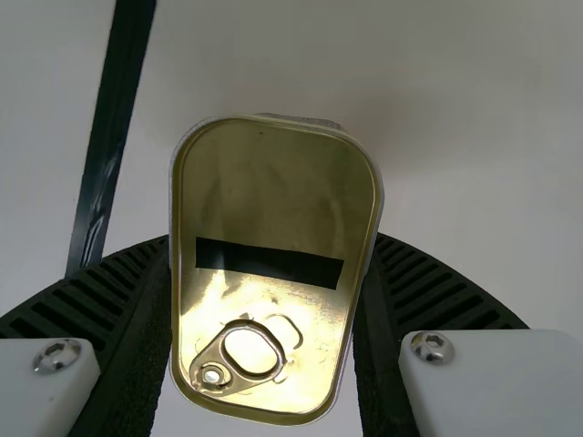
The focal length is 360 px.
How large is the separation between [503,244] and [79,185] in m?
0.219

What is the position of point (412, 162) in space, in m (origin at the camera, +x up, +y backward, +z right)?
(0.027, -0.171, 0.057)

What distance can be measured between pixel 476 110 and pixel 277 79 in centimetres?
9.3

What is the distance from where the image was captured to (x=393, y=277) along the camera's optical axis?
93 millimetres

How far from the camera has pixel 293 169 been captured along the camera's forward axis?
89 mm

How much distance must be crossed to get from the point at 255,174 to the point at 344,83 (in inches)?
3.75

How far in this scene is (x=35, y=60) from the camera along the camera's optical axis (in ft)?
0.561

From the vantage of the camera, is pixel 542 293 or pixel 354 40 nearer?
pixel 354 40

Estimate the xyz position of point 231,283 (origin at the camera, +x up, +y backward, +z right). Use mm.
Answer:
(-18, -98, -17)

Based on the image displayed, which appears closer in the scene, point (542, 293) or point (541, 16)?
point (541, 16)

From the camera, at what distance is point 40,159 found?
0.184 metres

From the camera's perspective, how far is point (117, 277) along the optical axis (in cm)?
9.2

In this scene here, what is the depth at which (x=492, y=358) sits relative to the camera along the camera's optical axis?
0.060 meters

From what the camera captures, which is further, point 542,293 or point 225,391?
point 542,293

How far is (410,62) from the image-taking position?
0.523 ft

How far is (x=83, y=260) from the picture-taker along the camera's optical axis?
19.7 centimetres

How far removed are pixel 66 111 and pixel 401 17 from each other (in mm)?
165

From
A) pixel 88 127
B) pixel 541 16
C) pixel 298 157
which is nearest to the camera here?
pixel 298 157

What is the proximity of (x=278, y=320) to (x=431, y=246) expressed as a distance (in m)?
0.111

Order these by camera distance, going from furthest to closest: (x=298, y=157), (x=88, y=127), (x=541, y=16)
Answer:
(x=88, y=127) > (x=541, y=16) > (x=298, y=157)

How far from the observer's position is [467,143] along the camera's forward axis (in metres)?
0.167

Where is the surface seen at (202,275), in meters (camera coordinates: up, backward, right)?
(-0.016, -0.098, -0.025)

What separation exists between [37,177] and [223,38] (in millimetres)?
121
